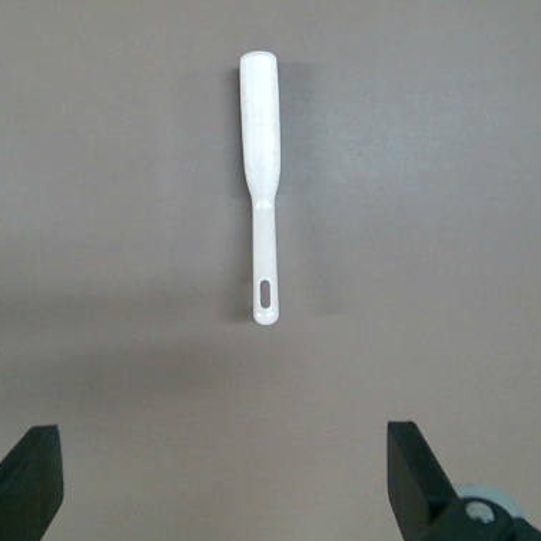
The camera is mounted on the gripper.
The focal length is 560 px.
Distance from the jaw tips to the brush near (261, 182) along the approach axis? roughly 412 millimeters
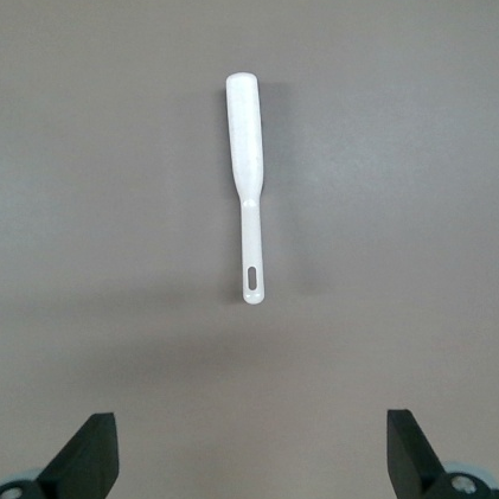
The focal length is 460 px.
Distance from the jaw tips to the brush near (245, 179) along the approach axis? roughly 405 millimeters
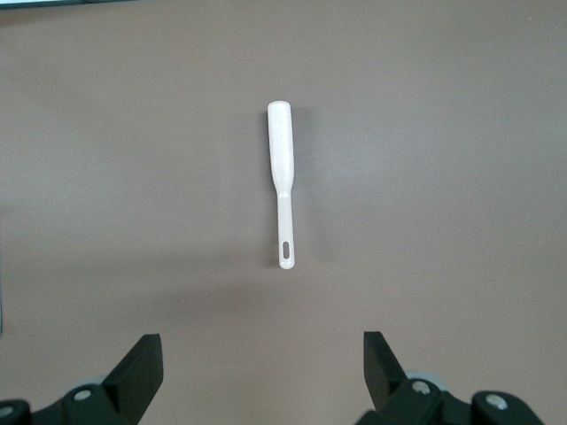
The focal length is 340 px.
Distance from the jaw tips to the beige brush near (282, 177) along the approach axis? roughly 415 millimeters
